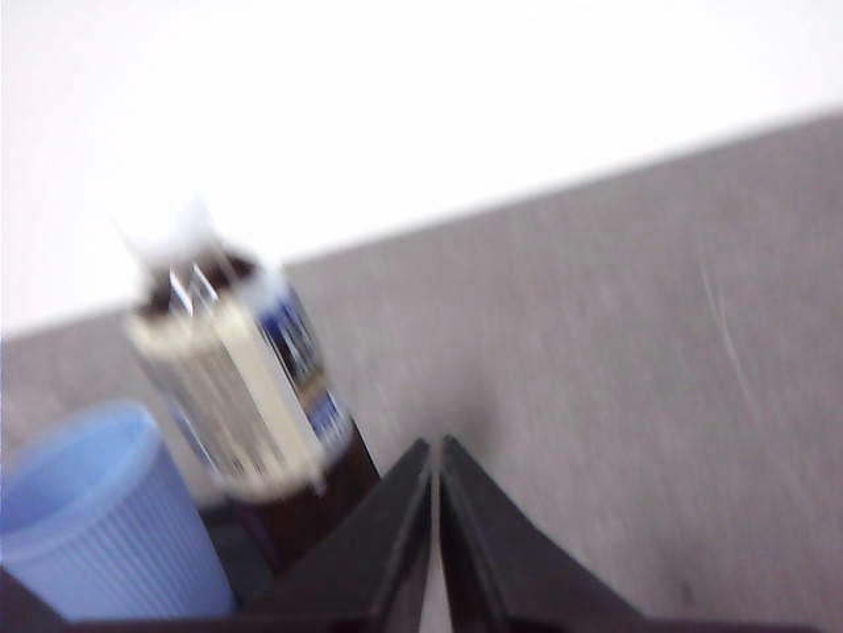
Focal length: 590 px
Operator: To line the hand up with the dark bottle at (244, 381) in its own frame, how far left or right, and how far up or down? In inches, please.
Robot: 2.7 in to the left, 1.1 in down
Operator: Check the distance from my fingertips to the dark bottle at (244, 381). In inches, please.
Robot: 4.5 in
